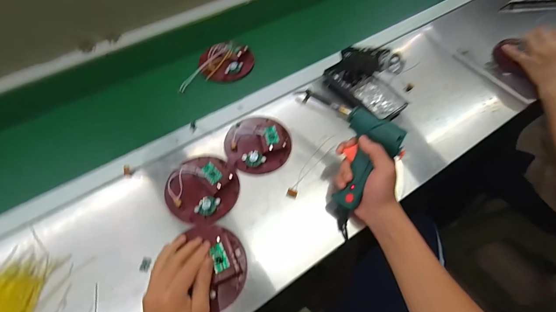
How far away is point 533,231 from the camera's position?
751 millimetres

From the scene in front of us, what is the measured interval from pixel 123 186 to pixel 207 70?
11.70 inches

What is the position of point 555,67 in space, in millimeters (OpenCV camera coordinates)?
(557, -177, 545)

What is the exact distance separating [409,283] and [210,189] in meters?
0.321

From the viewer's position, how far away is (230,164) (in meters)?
0.484

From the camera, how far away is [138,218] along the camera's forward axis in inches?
17.34

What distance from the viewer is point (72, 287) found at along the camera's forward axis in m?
0.390

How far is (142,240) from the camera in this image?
421 mm

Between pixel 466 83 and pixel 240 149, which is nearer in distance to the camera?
pixel 240 149

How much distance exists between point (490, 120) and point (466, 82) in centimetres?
11.3

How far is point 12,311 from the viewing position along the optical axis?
1.203 ft

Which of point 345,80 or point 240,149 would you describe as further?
point 345,80

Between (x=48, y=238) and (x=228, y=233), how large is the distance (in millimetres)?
282

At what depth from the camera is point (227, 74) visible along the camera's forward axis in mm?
603

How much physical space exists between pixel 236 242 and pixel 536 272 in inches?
52.27

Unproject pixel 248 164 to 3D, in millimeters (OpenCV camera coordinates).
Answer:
(-51, 16, 480)

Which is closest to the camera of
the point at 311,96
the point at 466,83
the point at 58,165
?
the point at 311,96

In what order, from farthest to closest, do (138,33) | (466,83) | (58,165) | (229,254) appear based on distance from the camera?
1. (58,165)
2. (138,33)
3. (466,83)
4. (229,254)

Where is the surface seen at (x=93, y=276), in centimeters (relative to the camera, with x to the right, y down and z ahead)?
(-27.0, 17.6, 39.6)

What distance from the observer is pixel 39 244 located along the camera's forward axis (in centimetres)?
41.9

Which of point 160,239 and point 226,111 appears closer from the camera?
point 160,239

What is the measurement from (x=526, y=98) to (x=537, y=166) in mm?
195

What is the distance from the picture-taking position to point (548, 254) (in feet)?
2.464
